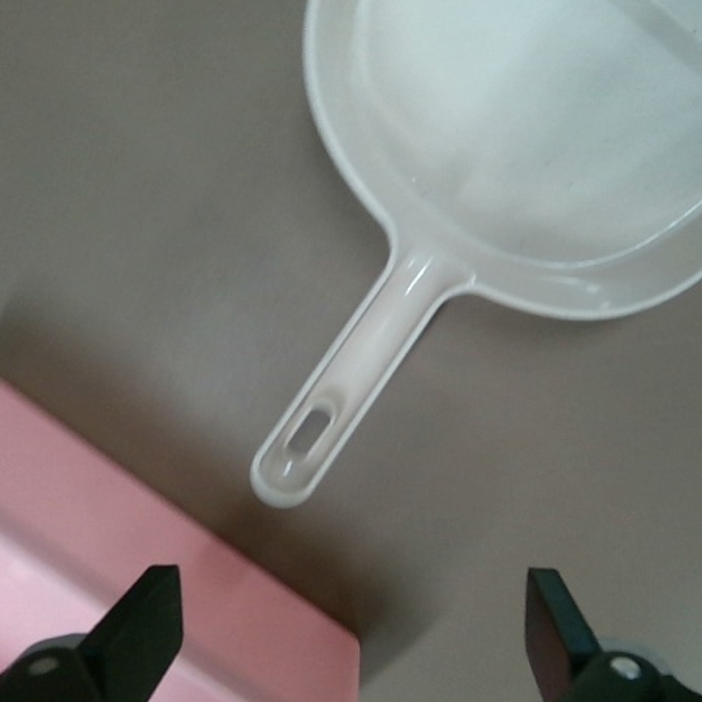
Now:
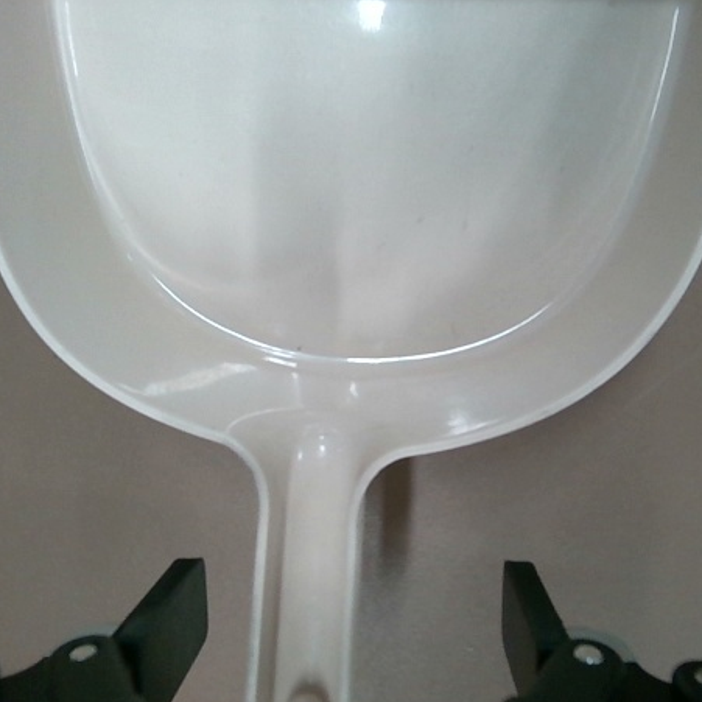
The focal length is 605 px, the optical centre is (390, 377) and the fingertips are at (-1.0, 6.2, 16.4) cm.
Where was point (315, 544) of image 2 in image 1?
[391, 316]
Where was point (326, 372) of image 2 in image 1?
[440, 222]
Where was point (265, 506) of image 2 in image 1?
[387, 272]
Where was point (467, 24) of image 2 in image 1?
[655, 63]
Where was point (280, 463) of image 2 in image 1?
[402, 253]
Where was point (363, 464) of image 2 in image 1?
[447, 285]
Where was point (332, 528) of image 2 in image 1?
[405, 314]
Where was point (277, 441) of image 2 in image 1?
[405, 240]
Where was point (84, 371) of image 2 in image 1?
[326, 128]
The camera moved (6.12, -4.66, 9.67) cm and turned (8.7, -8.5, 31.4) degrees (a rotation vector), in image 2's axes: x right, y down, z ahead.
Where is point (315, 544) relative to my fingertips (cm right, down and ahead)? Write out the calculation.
In image 1: (391, 316)
Lens distortion: small
Without the rotation = (391, 316) rotated by (-8.7, 8.5, -31.4) degrees = (469, 388)
Parallax in y = 388 - 544 = -156 px
Pixels from centre = 388 - 377 = 11 px
Depth = (focal length * move down - pixels from centre * move ahead) / parallax = (605 * (-4.66) - 11 * 9.67) / (-156) = (-2819.3 - 106.37) / (-156) = -2925.67 / (-156) = 18.8 cm
Right of the camera = (x - centre x) * depth / focal length = (315 - 390) * 18.8 / 605 = -2.3 cm
Down from the camera = (y - centre y) * depth / focal length = (544 - 377) * 18.8 / 605 = 5.2 cm
From the fingertips = (right, down, depth) - fingertips = (-2.3, 5.2, 18.8) - (-1.0, 6.2, 16.4) = (-1.3, -1.0, 2.4) cm
Between the fingers? no
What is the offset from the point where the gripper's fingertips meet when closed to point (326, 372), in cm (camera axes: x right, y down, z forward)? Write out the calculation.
In image 1: (440, 222)
Lens distortion: small
Without the rotation = (440, 222) rotated by (-8.7, 8.5, -31.4) degrees = (462, 284)
Parallax in x = 462 - 326 = 136 px
Pixels from centre = 462 - 390 = 72 px
Depth = (focal length * move right - pixels from centre * move ahead) / parallax = (605 * 6.12 - 72 * 9.67) / 136 = (3702.6 - 696.24) / 136 = 3006.36 / 136 = 22.1 cm
Right of the camera = (x - centre x) * depth / focal length = (326 - 390) * 22.1 / 605 = -2.3 cm
Down from the camera = (y - centre y) * depth / focal length = (372 - 377) * 22.1 / 605 = -0.2 cm
From the fingertips = (right, down, depth) - fingertips = (-2.3, -0.2, 22.1) - (-1.0, 6.2, 16.4) = (-1.3, -6.4, 5.7) cm
Between the fingers? no
